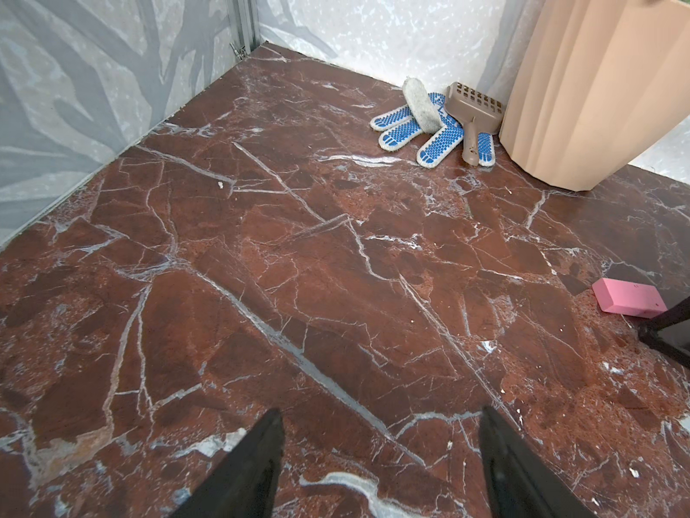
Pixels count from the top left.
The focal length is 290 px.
Should a centred tool travel towards or away from the right side of the frame to grab the pink block @ (632,299)?
Towards
Should the camera swing right or left to bring the pink block @ (632,299) toward the centre of the view?
Right
